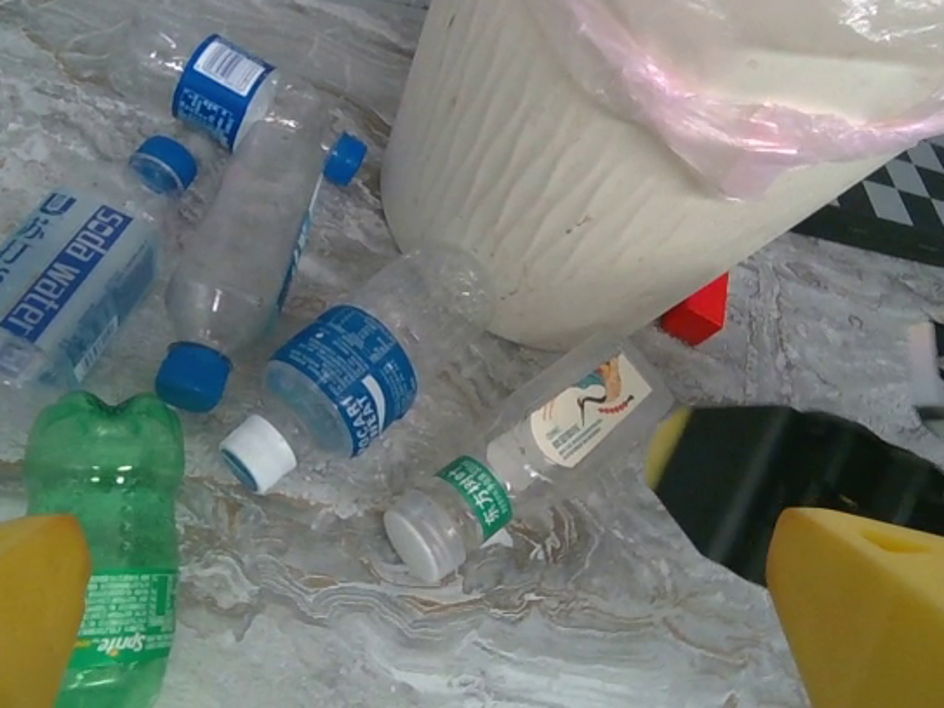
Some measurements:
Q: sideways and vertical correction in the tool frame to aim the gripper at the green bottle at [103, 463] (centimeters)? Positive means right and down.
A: [-12.3, 10.0]
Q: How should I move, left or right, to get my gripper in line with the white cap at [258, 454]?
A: left
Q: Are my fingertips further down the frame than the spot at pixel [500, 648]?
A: nope
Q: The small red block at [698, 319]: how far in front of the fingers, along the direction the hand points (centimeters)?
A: 33.2
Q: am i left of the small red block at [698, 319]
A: yep
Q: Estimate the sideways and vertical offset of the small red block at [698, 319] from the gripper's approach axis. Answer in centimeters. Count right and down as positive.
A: [18.2, 13.6]
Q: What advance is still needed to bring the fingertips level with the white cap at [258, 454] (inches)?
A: 6.6
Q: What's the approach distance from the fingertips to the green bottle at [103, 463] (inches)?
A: 5.4
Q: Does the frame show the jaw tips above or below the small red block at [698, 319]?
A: below
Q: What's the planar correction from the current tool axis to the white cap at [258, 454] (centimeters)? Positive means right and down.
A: [-7.1, 11.7]
